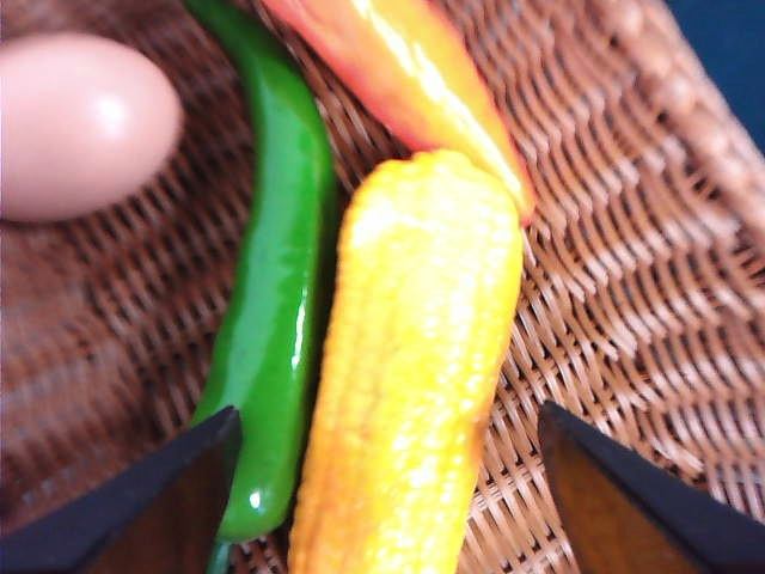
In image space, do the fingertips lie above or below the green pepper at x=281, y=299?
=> Below.
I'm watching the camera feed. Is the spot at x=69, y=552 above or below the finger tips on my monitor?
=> Below.
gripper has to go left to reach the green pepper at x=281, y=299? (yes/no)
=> Yes.
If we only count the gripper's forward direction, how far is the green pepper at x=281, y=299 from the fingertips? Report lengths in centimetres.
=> Roughly 2.4cm.
